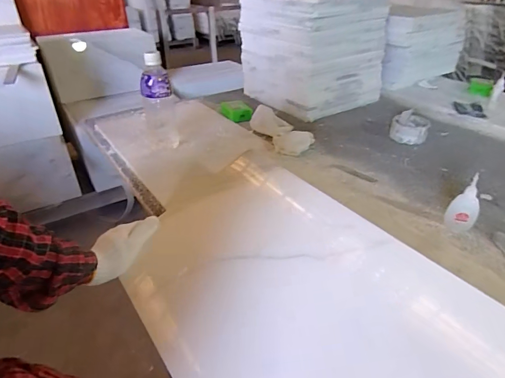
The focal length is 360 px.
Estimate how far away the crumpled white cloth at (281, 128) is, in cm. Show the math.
Edges: (251, 115), (307, 149)
Real size: about 15.8 cm
Apparent size = sqrt((307 - 251)^2 + (149 - 115)^2) = 66 px
Distance from the camera = focal length * real size / apparent size = 360 * 15.8 / 66 = 86.2 cm
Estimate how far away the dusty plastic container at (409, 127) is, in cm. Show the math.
Edges: (390, 126), (430, 126)
Real size: about 10.0 cm
Apparent size = 430 - 390 = 40 px
Distance from the camera = focal length * real size / apparent size = 360 * 10.0 / 40 = 90.0 cm
